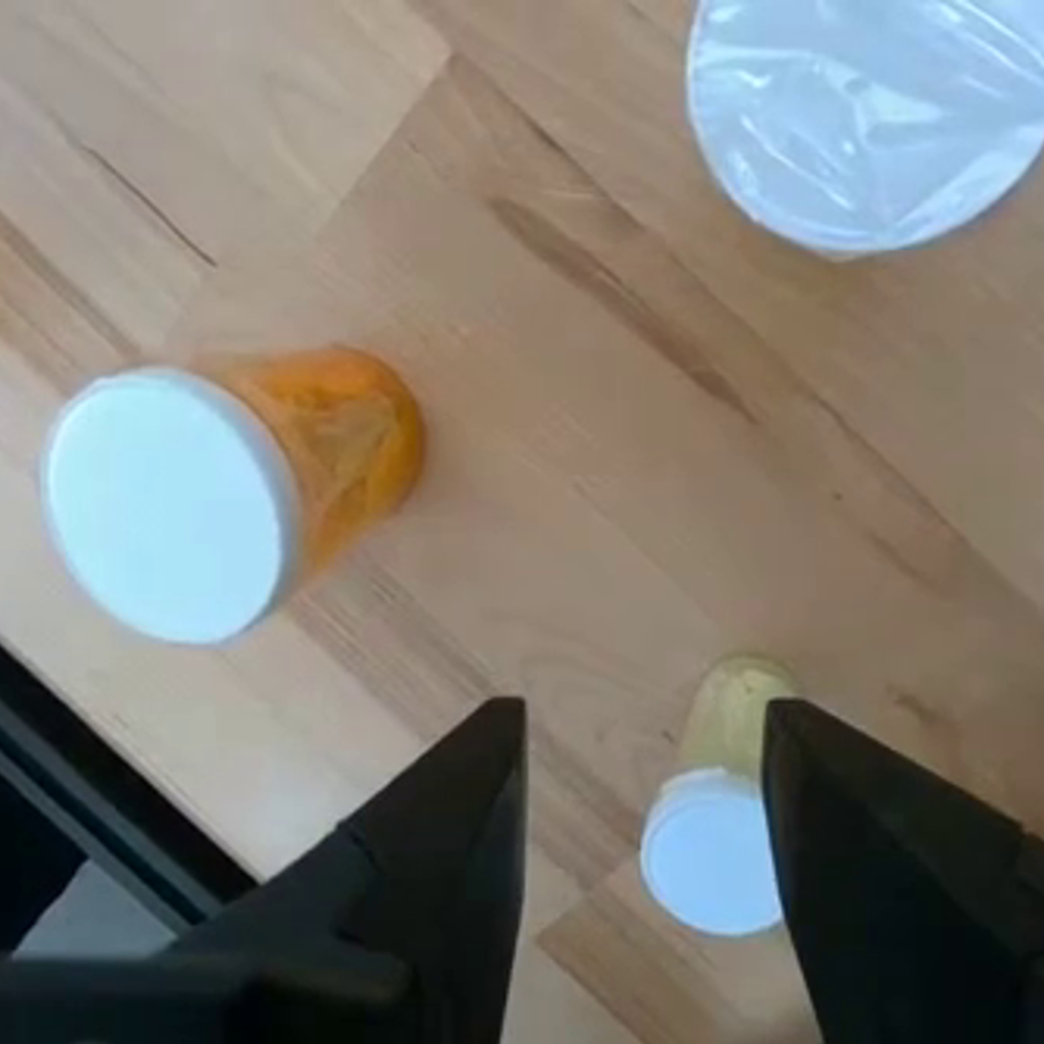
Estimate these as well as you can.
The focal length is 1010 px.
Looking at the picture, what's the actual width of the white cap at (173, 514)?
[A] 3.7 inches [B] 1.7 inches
B
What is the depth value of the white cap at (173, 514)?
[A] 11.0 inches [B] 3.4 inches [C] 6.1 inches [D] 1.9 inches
C
